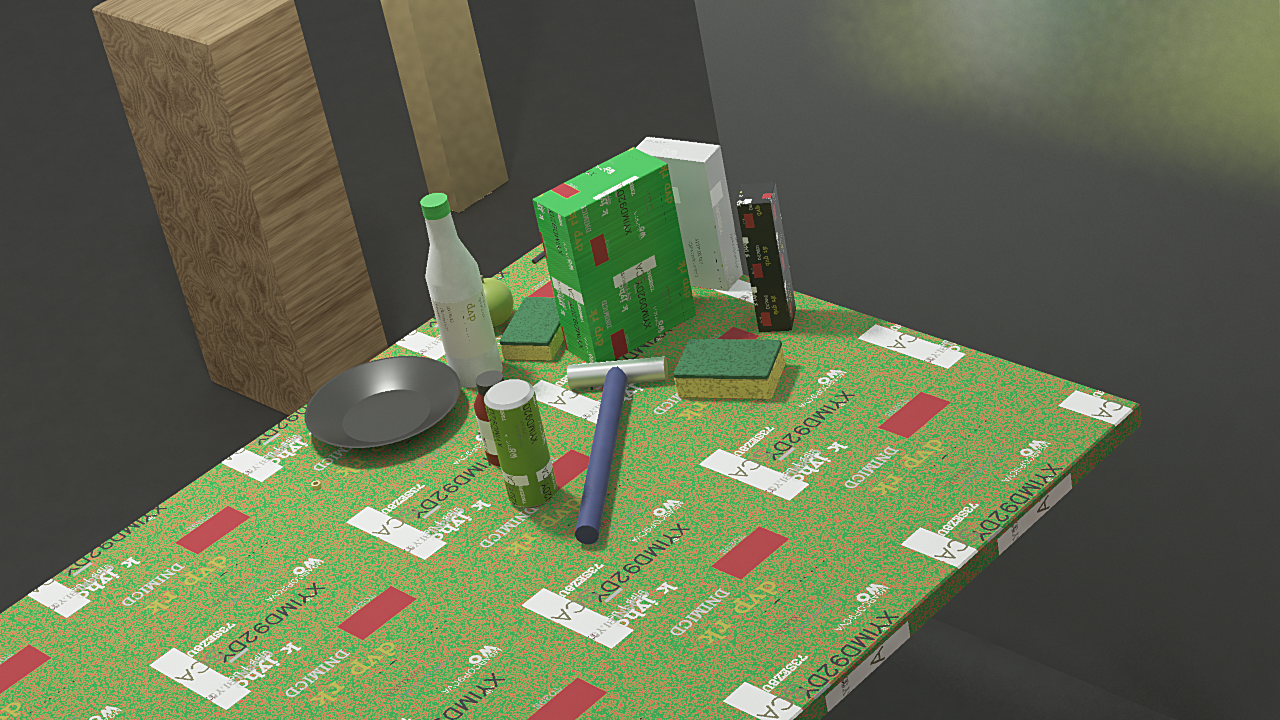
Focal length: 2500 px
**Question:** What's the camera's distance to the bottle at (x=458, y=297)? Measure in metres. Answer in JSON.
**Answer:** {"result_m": 2.78}

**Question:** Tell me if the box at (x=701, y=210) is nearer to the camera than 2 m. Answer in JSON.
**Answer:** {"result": false}

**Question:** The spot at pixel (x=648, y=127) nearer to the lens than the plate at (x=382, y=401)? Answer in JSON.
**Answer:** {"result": false}

